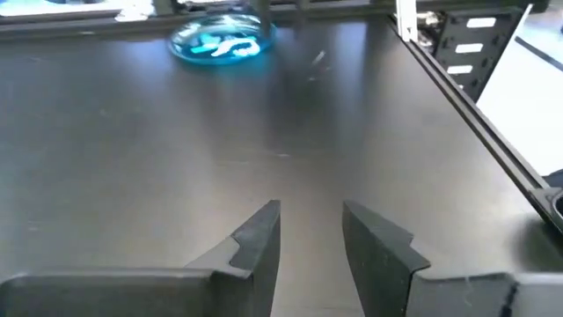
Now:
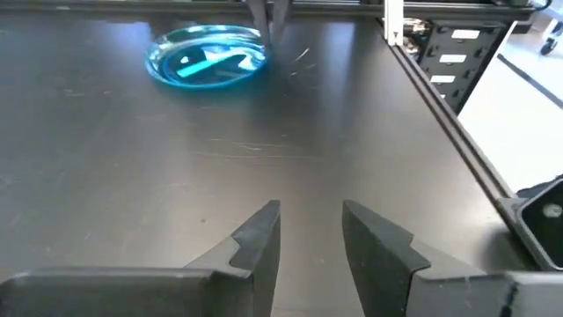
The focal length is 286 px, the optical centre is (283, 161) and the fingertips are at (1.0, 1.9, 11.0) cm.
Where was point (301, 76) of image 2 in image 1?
[318, 80]
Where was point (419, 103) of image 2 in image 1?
[439, 97]
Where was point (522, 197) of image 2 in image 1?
[554, 187]
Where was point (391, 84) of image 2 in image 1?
[408, 80]
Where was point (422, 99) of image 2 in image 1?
[442, 94]
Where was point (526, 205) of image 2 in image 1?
[560, 195]
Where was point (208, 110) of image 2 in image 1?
[230, 114]
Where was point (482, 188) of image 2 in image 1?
[513, 181]
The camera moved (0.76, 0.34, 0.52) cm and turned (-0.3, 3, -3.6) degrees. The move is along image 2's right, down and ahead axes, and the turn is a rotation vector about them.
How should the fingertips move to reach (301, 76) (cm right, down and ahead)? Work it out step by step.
Match in image 1: (318, 80)
Lens distortion: small
Without the rotation = (318, 80) rotated by (0.3, -3, 3.6) degrees = (308, 81)
Disparity in x = 308 − 301 = 7 px, too small to triangulate
Depth ≈ 33.3 cm
Right of the camera = (x − centre x) × depth ÷ focal length = (301 − 283) × 33.3 ÷ 286 = 2.1 cm
Down from the camera = (y − centre y) × depth ÷ focal length = (76 − 161) × 33.3 ÷ 286 = -9.9 cm
Offset = (right, down, depth) − fingertips = (2.1, -9.9, 33.3) − (1.0, 1.9, 11.0) = (1.1, -11.8, 22.3) cm
Would closing now pinch that exact spot? no
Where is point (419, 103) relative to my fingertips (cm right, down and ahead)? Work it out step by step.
Match in image 1: (439, 97)
Lens distortion: small
Without the rotation = (439, 97) rotated by (0.3, -3, 3.6) degrees = (424, 106)
Disparity in x = 424 − 419 = 5 px, too small to triangulate
Depth ≈ 30.0 cm
Right of the camera = (x − centre x) × depth ÷ focal length = (419 − 283) × 30.0 ÷ 286 = 14.3 cm
Down from the camera = (y − centre y) × depth ÷ focal length = (103 − 161) × 30.0 ÷ 286 = -6.1 cm
Offset = (right, down, depth) − fingertips = (14.3, -6.1, 30.0) − (1.0, 1.9, 11.0) = (13.3, -8.0, 19.0) cm
Would closing now pinch that exact spot? no
